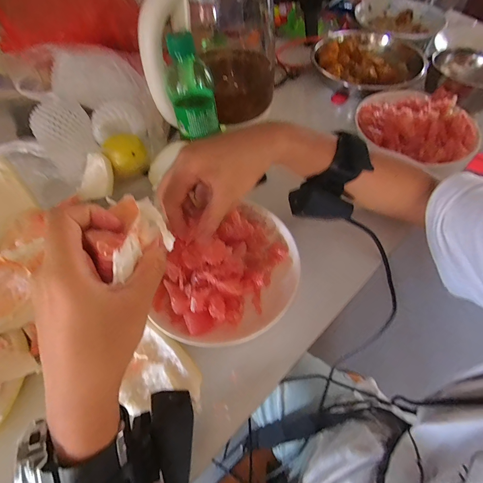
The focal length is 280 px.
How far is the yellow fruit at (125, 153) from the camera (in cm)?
38.4
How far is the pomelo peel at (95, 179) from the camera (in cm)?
37.2
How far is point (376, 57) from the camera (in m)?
0.518
